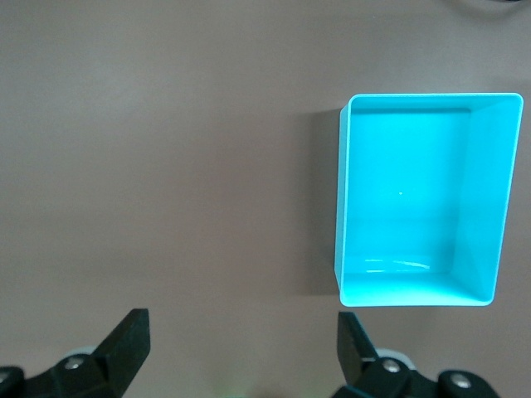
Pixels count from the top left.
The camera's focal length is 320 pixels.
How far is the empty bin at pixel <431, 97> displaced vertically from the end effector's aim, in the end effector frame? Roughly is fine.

17 centimeters up

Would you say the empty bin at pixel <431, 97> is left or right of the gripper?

right

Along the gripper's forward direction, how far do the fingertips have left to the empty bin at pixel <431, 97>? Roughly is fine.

32 centimeters

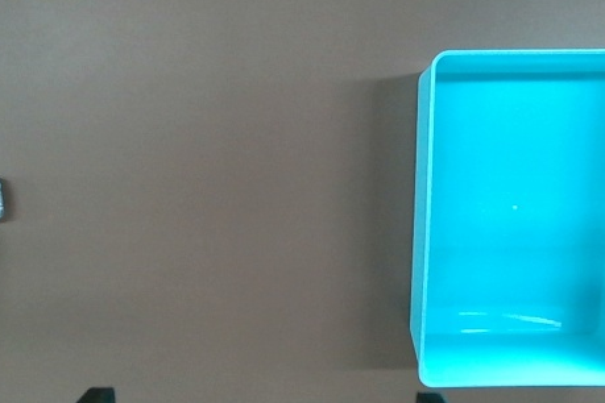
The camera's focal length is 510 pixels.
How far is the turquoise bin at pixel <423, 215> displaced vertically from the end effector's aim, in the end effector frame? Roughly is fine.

2 centimeters up

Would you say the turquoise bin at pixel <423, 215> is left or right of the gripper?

right

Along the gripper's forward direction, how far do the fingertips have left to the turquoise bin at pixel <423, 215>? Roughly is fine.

33 centimeters

